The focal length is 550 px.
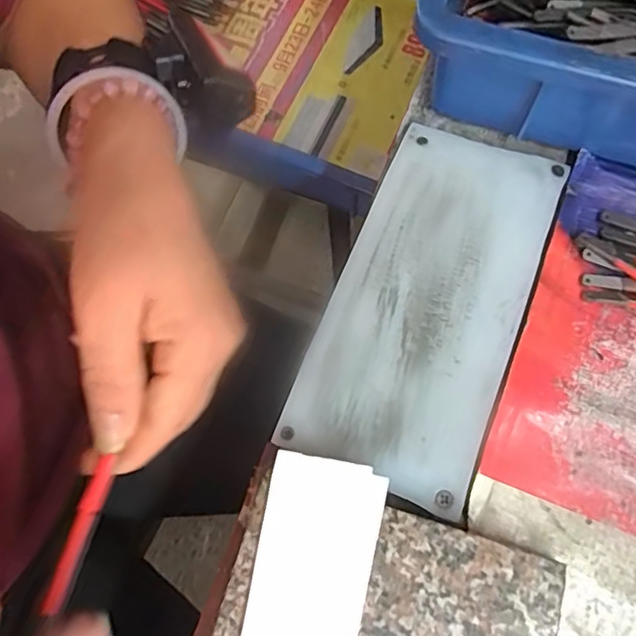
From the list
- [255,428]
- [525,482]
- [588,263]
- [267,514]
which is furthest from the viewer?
[255,428]

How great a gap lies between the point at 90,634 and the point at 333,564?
9.8 centimetres

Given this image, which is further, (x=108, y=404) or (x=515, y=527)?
(x=515, y=527)

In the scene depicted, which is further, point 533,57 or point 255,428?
point 255,428

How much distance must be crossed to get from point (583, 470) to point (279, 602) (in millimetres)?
153

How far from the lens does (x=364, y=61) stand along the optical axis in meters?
0.558

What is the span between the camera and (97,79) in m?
0.254

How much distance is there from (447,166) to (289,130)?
27.1cm

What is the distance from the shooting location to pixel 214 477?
971 mm

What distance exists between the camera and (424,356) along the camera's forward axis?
0.276 metres

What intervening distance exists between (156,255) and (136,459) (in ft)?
0.274

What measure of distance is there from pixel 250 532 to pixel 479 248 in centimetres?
18.1

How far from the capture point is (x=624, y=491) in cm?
26.0

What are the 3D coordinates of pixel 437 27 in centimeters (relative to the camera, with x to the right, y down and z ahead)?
(5.5, -13.4, 25.4)

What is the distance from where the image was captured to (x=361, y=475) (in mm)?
238

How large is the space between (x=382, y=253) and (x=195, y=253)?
113 mm

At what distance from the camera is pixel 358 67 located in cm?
55.4

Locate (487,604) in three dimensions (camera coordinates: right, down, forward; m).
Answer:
(0.069, 0.117, 0.225)

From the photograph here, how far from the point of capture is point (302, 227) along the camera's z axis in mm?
1031

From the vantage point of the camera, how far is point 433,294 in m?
0.285

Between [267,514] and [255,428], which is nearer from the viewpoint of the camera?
[267,514]

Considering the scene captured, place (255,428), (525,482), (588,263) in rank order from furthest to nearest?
(255,428)
(588,263)
(525,482)

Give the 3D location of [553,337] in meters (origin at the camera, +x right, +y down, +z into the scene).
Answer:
(0.120, 0.010, 0.281)
